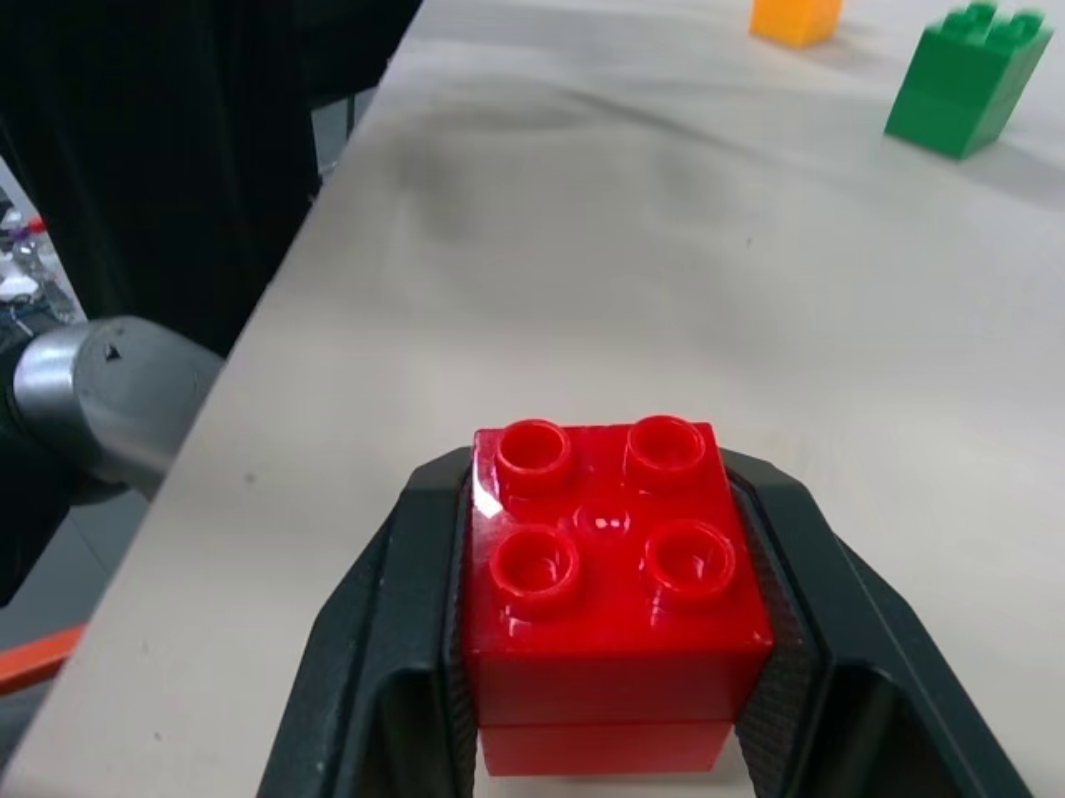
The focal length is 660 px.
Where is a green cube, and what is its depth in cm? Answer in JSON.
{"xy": [974, 62], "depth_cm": 21.5}
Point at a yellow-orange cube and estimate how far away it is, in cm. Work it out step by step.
Position in the image: (796, 24)
Endpoints: (751, 23), (836, 23)
Size in the image = 836 - 751 = 85 px
Real size ~ 4.0 cm
Depth = focal length * real size / size in the image = 660 * 4.0 / 85 = 31.1 cm
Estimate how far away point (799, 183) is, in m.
0.225
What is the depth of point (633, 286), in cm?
18.4
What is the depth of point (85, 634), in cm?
11.6
